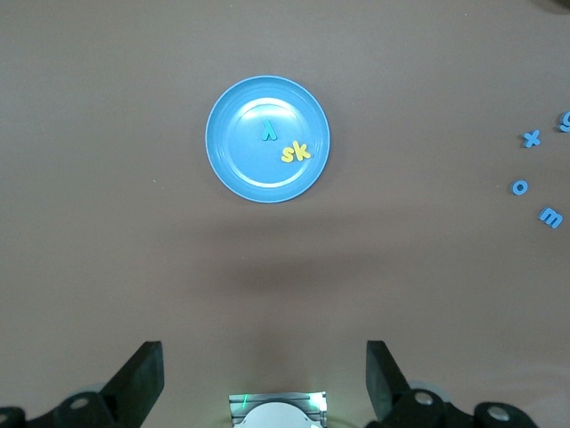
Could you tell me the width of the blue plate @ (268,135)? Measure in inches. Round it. I'd put it at 8 inches.
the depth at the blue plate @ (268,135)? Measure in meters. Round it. It's roughly 0.56 meters from the lens.
